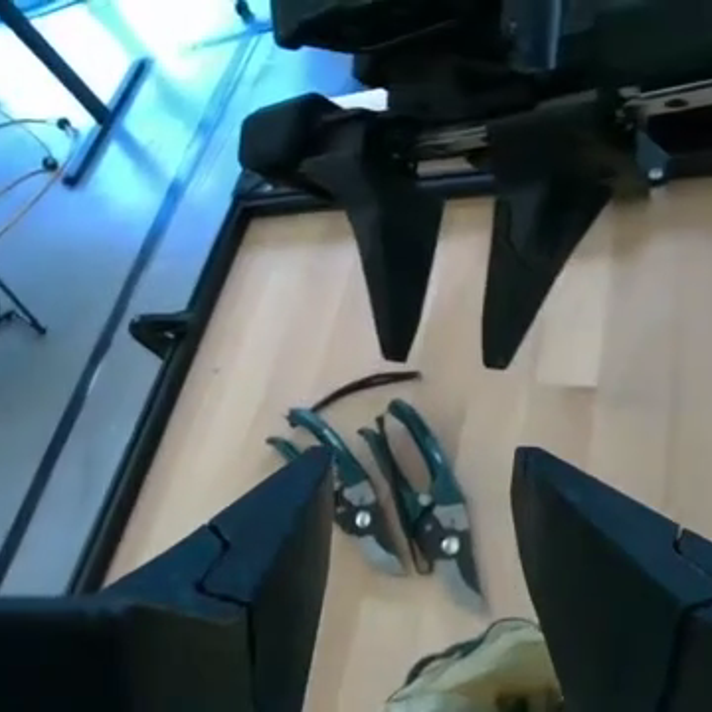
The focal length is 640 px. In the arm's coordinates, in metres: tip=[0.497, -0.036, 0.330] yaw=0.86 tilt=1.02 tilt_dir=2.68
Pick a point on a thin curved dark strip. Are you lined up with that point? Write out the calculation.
Thin curved dark strip: pixel (358, 388)
Going straight down, the gripper lands: below the picture
Offset right in the picture ≈ -0.142 m
Offset up in the picture ≈ 0.249 m
Picture right, in the arm's axes = (cos(yaw), sin(yaw)) = (cos(0.86), sin(0.86)) = (0.652, 0.758)
Picture up, in the arm's axes = (-sin(yaw), cos(yaw)) = (-0.758, 0.652)
Move = offset right * picture right + offset up * picture up = -0.142 * (0.652, 0.758) + 0.249 * (-0.758, 0.652) = (-0.281, 0.055) m
Goal = tip + move = (0.497, -0.036) + (-0.281, 0.055) = (0.216, 0.019) m
Distance to move = sqrt((-0.281)^2 + 0.055^2) = 0.286 m
Lined up (within 0.02 m)? 0.286 >= 0.02, so no
